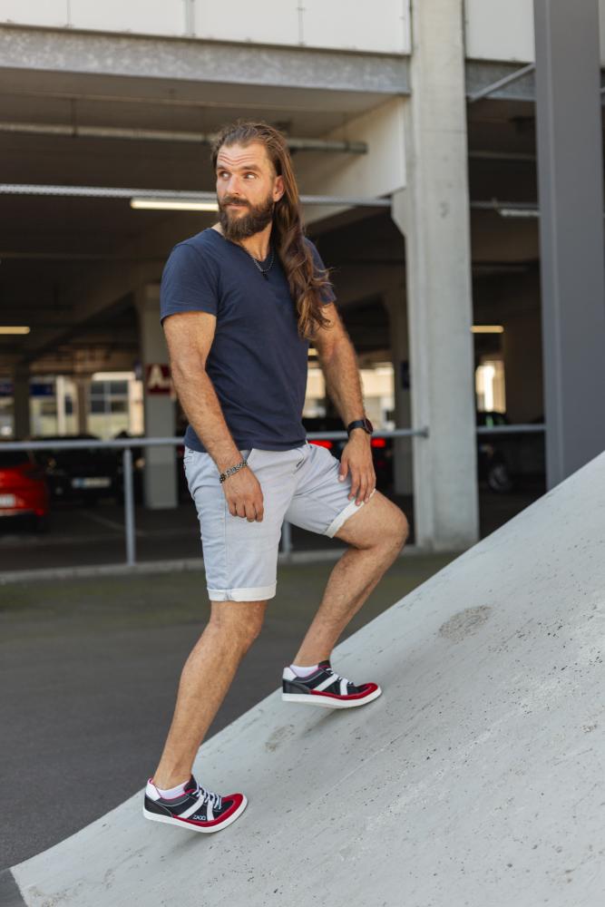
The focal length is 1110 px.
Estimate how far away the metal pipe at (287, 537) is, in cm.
1125.8
